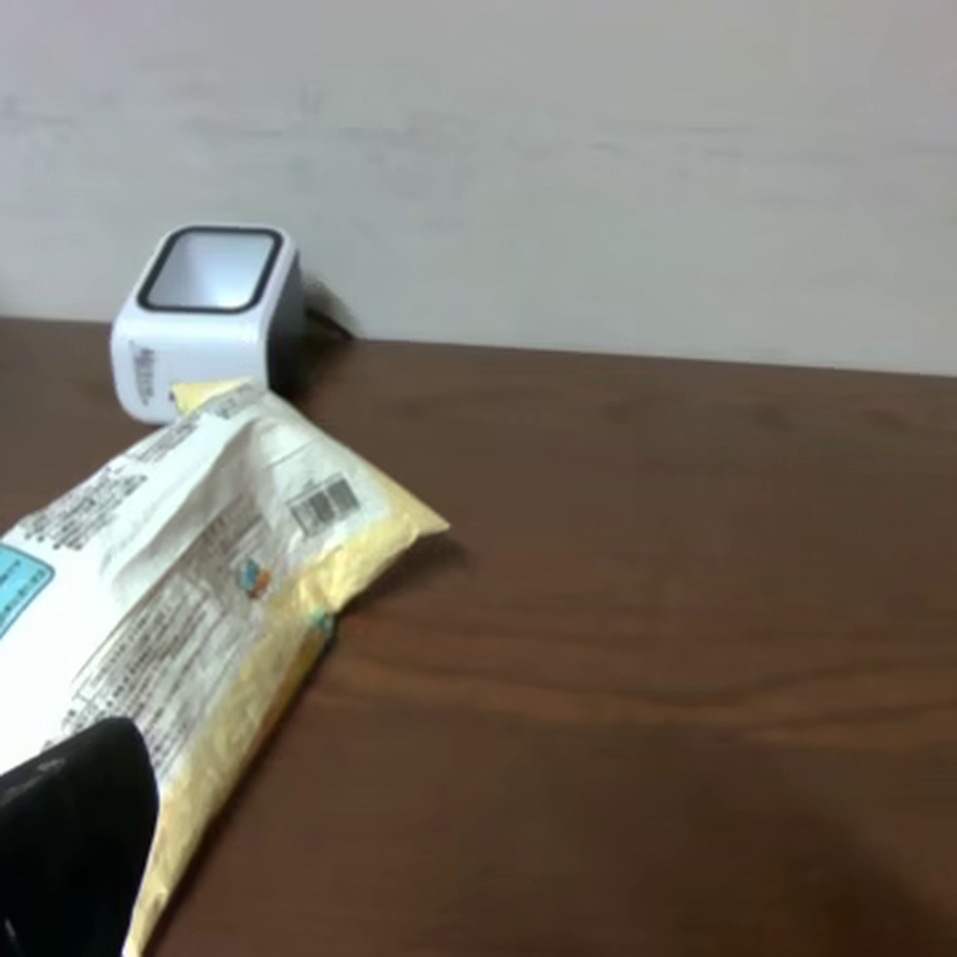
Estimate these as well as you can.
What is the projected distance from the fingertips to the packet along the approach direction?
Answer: 16.1 centimetres
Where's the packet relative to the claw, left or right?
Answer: left
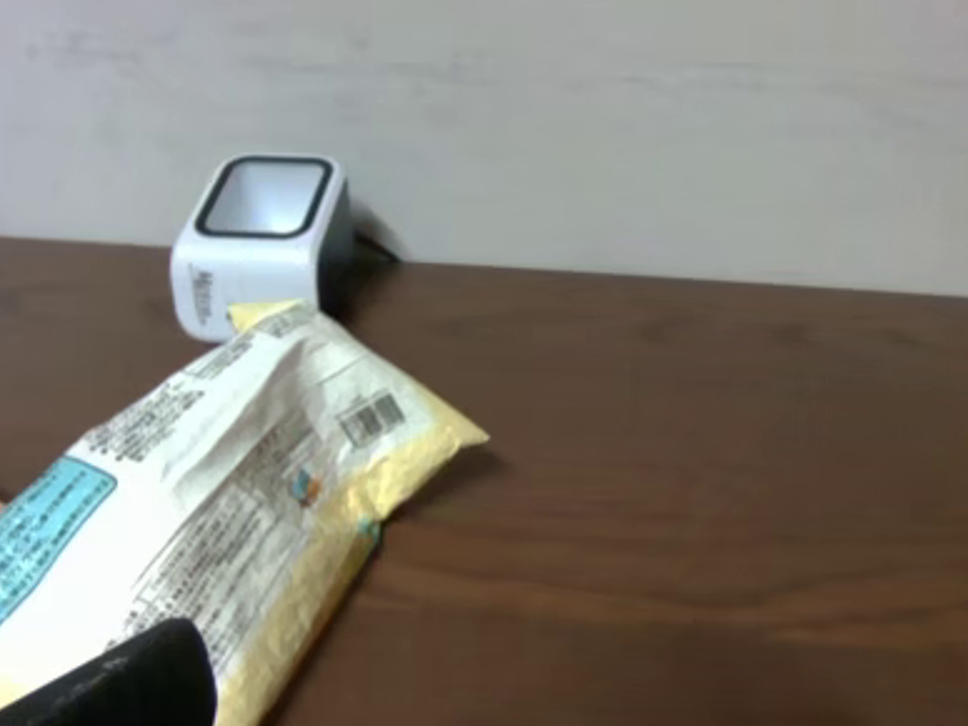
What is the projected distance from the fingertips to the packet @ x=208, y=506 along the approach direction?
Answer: 16.1 centimetres
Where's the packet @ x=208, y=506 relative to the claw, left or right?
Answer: left
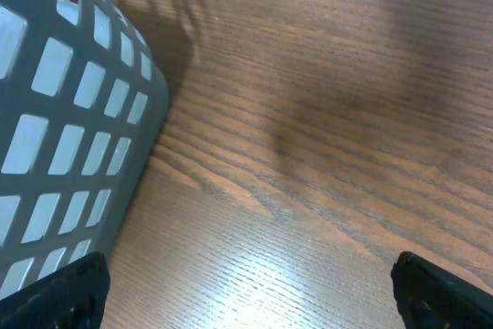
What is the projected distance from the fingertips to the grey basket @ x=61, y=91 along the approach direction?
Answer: 5.9 centimetres
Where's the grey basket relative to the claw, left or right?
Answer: left
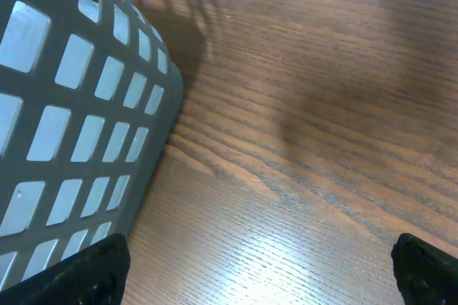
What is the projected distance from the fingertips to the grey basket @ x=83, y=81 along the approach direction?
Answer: 5.9 centimetres
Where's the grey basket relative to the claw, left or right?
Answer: left
